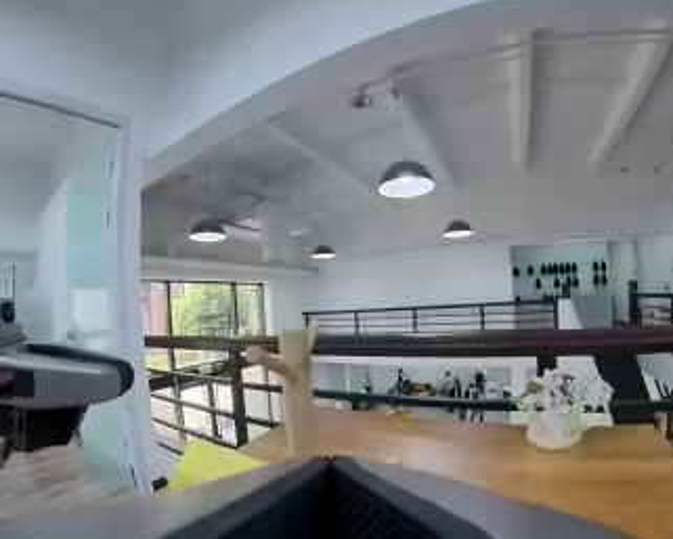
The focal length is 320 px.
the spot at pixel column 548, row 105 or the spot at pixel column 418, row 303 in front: the spot at pixel column 548, row 105
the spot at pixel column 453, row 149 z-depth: 533 centimetres
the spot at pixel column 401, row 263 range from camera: 681 centimetres
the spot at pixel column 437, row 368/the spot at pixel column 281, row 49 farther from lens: the spot at pixel column 437, row 368
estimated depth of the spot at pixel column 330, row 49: 125 centimetres
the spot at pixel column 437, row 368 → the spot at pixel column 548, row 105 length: 522 centimetres
